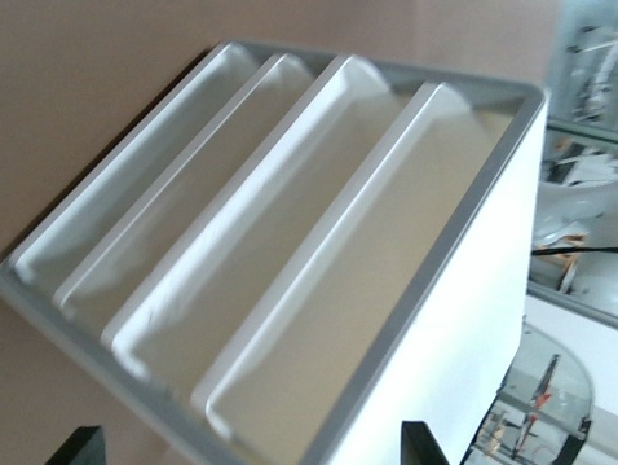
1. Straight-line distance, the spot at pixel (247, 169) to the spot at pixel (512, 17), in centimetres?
96.8 cm
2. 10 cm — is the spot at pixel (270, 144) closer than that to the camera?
No
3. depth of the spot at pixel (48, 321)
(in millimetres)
309 mm
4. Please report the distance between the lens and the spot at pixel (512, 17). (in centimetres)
106.5 cm
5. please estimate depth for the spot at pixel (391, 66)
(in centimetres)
35.8 cm
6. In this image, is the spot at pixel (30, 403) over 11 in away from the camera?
Yes
